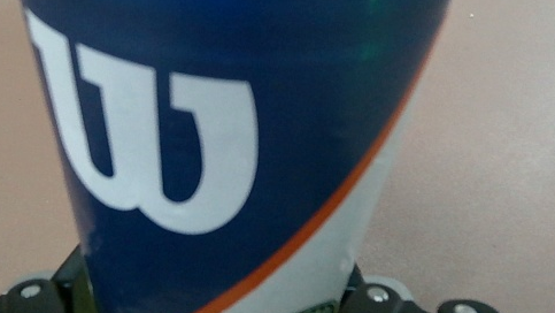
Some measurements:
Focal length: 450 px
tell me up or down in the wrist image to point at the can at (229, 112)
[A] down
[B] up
[B] up
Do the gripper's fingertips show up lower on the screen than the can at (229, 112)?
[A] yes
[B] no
[A] yes
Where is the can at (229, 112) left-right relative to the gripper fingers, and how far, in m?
Right by 0.008 metres.
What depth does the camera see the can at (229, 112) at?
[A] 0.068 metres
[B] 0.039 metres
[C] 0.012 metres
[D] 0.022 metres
[A] 0.068 metres
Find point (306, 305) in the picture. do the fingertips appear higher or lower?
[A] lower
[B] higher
[B] higher
